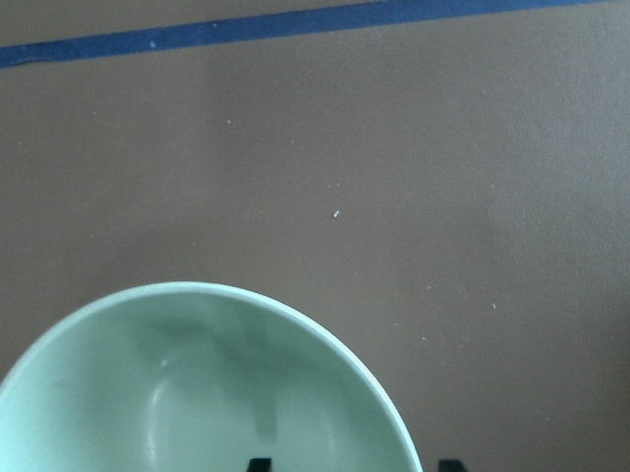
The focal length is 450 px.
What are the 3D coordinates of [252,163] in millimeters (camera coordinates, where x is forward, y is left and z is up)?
(187, 26, 29)

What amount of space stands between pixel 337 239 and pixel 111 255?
9.5cm

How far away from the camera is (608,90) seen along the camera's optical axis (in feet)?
0.572

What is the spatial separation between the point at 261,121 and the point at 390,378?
0.379 feet

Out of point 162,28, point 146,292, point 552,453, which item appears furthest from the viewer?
point 162,28

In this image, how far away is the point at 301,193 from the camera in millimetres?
184

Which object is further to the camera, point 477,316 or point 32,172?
point 32,172

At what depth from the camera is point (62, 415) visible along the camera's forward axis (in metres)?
0.152

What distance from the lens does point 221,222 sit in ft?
0.614

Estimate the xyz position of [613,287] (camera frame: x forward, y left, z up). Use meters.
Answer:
(0.171, -0.112, -0.020)

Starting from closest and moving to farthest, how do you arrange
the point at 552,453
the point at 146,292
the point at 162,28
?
the point at 146,292, the point at 552,453, the point at 162,28

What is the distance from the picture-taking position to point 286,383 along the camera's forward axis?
17.5 centimetres

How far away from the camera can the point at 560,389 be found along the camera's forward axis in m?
0.172

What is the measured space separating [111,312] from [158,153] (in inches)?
3.08

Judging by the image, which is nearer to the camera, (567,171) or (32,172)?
(567,171)

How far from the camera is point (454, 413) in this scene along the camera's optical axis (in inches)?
6.89

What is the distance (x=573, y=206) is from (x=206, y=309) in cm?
14.4

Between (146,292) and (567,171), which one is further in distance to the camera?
(567,171)

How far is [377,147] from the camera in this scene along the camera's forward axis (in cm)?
18.2

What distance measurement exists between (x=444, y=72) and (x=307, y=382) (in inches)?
5.24

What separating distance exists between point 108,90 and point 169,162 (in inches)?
1.65

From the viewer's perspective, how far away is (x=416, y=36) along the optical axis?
182 mm

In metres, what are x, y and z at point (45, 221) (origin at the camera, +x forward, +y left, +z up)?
(0.195, 0.116, 0.006)
